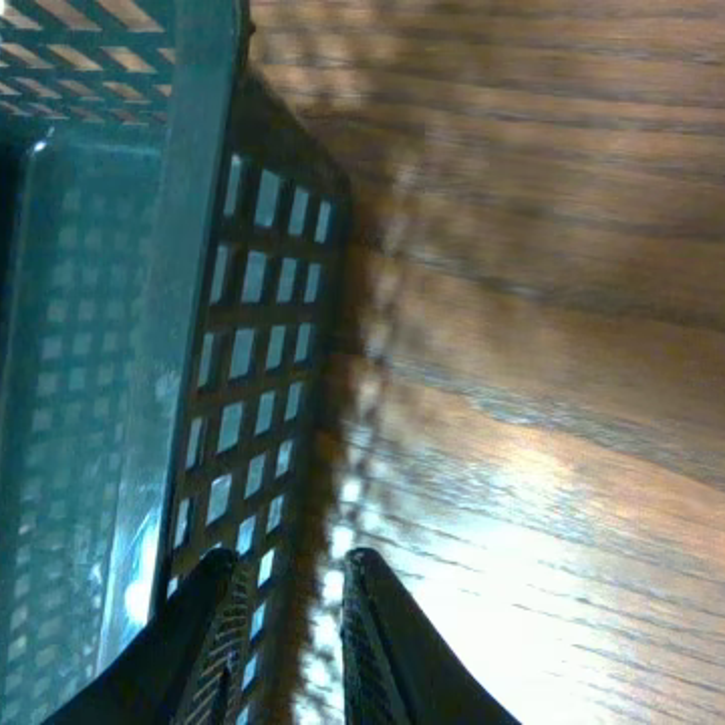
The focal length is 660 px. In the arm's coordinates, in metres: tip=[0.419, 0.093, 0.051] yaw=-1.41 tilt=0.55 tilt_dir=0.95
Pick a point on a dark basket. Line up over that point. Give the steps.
Dark basket: pixel (3, 214)
Spot straight below the gripper: (398, 495)
Offset right in the image ~ -0.117 m
Offset up in the image ~ 0.072 m
Image right, in the arm's axes = (cos(yaw), sin(yaw)) = (cos(-1.41), sin(-1.41)) = (0.160, -0.987)
Image up, in the arm's axes = (-sin(yaw), cos(yaw)) = (0.987, 0.160)
Move = offset right * image right + offset up * image up = -0.117 * (0.160, -0.987) + 0.072 * (0.987, 0.160) = (0.052, 0.127) m
Target = tip + move = (0.419, 0.093) + (0.052, 0.127) = (0.471, 0.220) m
Length of the move = sqrt(0.052**2 + 0.127**2) = 0.137 m
Lined up already (within 0.02 m)? 0.137 >= 0.02, so no
